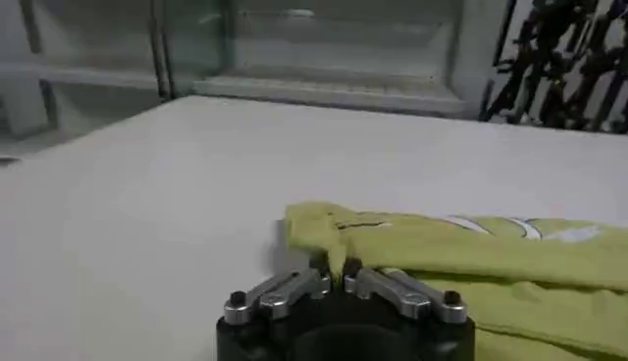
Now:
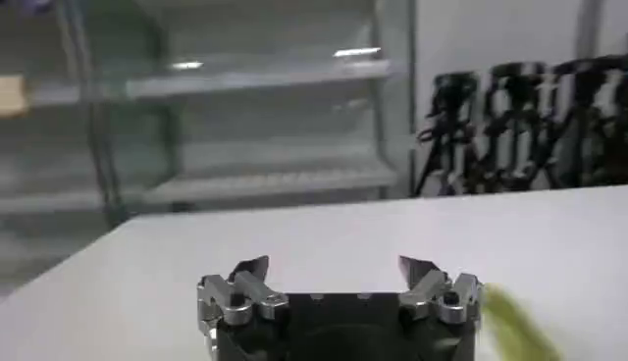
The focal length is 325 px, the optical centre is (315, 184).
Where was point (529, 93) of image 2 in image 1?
out of view
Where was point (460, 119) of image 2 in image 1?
[556, 49]
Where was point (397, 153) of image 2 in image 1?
[467, 81]
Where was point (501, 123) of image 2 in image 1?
[608, 60]
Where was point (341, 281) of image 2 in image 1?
[402, 185]
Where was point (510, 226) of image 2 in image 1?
[604, 167]
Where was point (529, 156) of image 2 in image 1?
[622, 109]
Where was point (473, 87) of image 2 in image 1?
[587, 9]
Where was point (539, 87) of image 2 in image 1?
out of view
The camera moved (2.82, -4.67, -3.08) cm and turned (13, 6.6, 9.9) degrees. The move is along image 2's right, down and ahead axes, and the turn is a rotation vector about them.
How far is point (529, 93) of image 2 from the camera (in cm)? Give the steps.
Match in image 1: out of view, so can't triangulate
Depth by eye ≈ 121.5 cm
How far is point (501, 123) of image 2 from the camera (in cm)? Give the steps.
Match in image 1: (608, 60)
Lens distortion: small
Without the rotation = (608, 60) rotated by (-13, -6.6, -9.9) degrees = (515, 108)
Disparity in y = 108 − 123 = -15 px
Pixels from centre = 108 − 184 = -76 px
Depth = (focal length × move down − pixels from centre × move ahead) / disparity = (325 × (-4.67) − (-76) × (-3.08)) / (-15) = (-1517.75 − 234.08) / (-15) = -1751.83 / (-15) = 116.8 cm
